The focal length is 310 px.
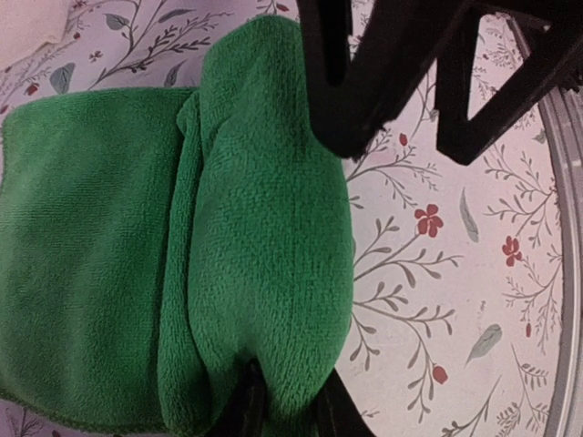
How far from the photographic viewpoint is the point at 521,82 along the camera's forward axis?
7.0cm

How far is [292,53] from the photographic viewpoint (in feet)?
0.31

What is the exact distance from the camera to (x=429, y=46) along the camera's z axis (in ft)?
0.14

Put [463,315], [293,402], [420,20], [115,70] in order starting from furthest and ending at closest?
[115,70] > [463,315] > [293,402] > [420,20]

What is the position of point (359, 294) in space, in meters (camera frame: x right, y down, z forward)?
(0.031, 0.035, 0.132)

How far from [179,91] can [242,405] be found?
13.8 centimetres

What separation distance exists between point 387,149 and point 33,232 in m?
0.18

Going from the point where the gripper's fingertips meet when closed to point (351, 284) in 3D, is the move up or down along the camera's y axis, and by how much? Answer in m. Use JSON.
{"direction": "up", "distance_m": 0.032}

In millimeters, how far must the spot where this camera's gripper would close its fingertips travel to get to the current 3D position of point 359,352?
43

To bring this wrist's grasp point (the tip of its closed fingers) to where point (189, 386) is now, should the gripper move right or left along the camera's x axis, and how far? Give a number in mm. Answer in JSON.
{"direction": "left", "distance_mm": 33}

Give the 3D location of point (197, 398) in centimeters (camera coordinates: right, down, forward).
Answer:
(-3.1, 6.2, 8.9)

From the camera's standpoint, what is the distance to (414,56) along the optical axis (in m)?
0.04

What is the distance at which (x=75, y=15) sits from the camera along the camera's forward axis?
17.0 cm

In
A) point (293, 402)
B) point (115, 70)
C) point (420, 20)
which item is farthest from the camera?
point (115, 70)

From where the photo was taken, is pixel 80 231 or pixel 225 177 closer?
pixel 225 177

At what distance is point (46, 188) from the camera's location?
0.11 m

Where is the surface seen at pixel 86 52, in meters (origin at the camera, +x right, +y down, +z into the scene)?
(-0.135, -0.108, 0.158)

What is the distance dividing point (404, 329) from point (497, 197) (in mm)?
105

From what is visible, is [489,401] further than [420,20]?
Yes

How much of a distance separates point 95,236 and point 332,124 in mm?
102

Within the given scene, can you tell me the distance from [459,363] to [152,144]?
180mm

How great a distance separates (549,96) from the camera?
215mm

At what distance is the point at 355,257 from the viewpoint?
13.7 centimetres

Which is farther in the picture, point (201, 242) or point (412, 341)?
point (412, 341)

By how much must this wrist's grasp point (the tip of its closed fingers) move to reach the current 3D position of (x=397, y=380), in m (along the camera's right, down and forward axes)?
(0.048, 0.023, 0.027)

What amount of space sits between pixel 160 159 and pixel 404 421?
161mm

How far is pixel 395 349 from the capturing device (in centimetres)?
12.5
